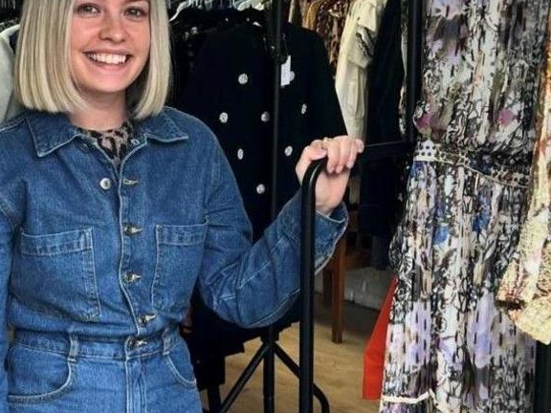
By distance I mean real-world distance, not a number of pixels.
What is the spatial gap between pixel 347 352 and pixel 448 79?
2720mm

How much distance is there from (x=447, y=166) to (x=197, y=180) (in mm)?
386

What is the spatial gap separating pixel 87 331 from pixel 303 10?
10.2ft

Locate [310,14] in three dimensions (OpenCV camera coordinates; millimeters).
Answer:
(142, -789, 4282)

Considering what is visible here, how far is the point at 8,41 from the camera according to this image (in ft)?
12.7

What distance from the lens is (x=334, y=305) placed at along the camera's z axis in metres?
4.29

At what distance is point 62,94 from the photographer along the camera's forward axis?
4.74 ft

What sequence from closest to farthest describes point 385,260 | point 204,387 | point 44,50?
point 44,50 → point 204,387 → point 385,260

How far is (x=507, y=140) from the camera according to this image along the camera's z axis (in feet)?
5.07

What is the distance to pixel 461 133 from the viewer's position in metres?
1.59

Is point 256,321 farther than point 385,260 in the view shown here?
No

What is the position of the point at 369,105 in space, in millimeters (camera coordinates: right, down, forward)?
(356, -386, 4005)

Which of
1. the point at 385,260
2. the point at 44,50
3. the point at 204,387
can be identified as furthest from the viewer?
the point at 385,260

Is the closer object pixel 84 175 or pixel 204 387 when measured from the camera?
pixel 84 175

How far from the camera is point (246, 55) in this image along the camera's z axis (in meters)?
2.80

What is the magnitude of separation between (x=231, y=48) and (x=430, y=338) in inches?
52.5

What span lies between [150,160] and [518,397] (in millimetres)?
659

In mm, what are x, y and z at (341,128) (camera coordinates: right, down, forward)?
(187, -225, 3018)

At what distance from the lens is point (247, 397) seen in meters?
3.69

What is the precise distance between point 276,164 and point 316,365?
56.7 inches

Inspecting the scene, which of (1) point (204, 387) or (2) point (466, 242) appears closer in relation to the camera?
(2) point (466, 242)

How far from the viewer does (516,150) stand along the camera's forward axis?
1.54m

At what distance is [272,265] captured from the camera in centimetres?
156
